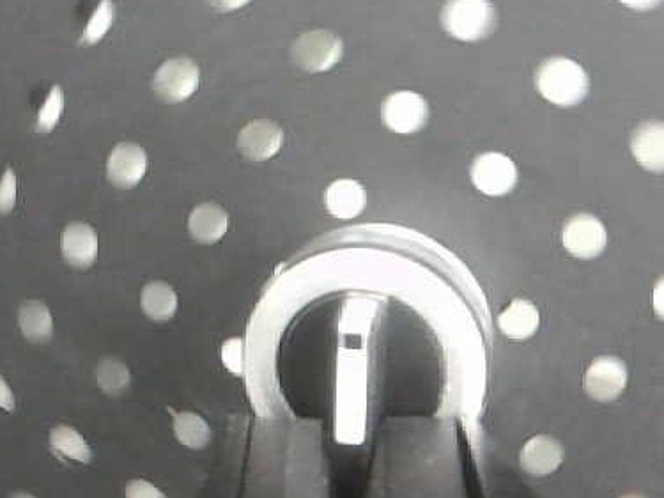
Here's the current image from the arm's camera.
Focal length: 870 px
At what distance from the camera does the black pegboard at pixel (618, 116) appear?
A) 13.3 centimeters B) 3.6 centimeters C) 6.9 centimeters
A
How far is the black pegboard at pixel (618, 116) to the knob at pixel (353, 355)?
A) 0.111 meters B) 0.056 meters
B
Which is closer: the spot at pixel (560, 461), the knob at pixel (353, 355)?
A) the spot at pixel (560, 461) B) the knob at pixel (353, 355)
B
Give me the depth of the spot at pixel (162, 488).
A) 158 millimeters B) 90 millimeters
A
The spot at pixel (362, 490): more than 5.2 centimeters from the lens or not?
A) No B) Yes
B
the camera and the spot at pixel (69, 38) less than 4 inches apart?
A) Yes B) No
B
